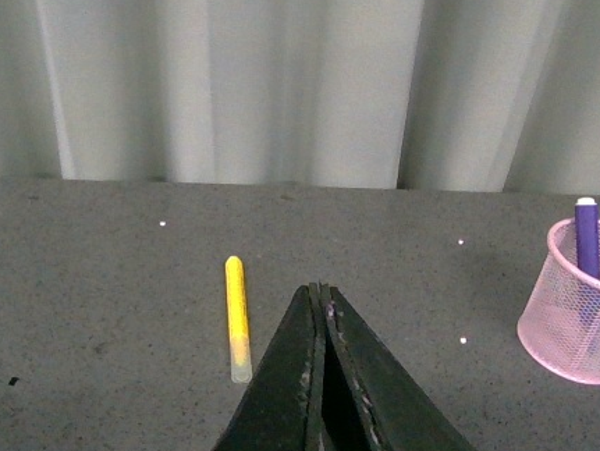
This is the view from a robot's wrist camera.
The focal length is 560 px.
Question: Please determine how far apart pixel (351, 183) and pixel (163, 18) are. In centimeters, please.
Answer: 28.0 centimeters

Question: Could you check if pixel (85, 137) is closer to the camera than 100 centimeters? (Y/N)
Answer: Y

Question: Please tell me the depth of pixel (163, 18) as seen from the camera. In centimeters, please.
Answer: 53.7 centimeters

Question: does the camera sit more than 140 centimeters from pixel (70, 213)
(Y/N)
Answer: N

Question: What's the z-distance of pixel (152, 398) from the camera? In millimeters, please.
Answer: 395 millimeters

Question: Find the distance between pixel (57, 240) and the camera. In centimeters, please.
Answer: 53.2 centimeters

